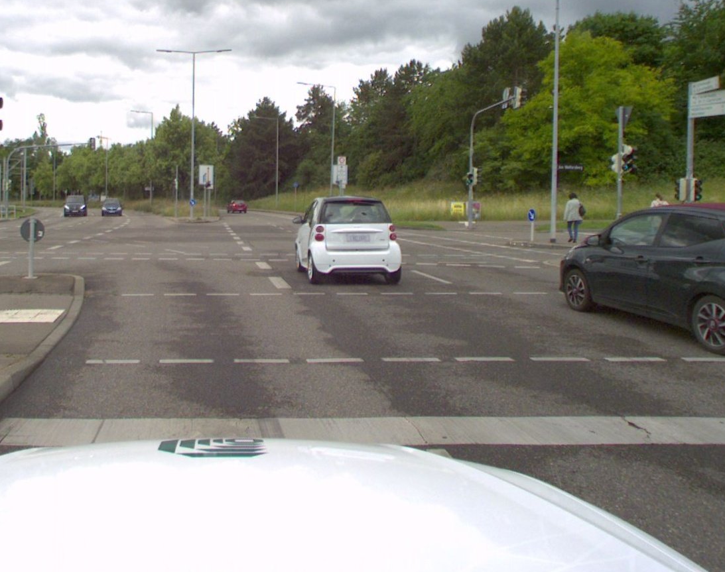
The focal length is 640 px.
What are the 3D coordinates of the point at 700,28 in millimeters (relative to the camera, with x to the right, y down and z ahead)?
(27604, -21905, 60833)

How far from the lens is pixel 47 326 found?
691cm

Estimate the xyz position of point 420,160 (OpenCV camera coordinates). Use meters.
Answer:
(5.47, -13.09, 69.73)

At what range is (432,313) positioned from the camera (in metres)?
8.97

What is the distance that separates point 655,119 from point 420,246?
37.2m

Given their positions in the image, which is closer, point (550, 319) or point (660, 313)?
point (660, 313)

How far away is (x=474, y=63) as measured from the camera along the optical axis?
184 feet

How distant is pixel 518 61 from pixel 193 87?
28766 mm

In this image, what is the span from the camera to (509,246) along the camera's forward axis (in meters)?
21.7

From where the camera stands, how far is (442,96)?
5993 centimetres

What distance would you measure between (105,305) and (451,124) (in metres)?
58.4

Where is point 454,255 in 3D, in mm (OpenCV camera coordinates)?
(2204, -855, 18077)

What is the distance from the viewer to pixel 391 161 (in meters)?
71.8

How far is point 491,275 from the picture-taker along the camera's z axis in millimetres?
13357

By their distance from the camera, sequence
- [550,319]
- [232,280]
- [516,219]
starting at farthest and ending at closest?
1. [516,219]
2. [232,280]
3. [550,319]

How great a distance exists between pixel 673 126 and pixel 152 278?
5205 centimetres

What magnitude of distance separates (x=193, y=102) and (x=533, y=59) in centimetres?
2923

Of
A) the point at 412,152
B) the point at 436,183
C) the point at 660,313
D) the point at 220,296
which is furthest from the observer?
the point at 412,152

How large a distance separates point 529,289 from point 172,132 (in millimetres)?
53645

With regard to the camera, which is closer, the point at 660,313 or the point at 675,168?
the point at 660,313

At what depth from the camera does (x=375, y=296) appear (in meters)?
10.2

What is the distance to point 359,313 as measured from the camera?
8745 millimetres

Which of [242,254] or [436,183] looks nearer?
[242,254]
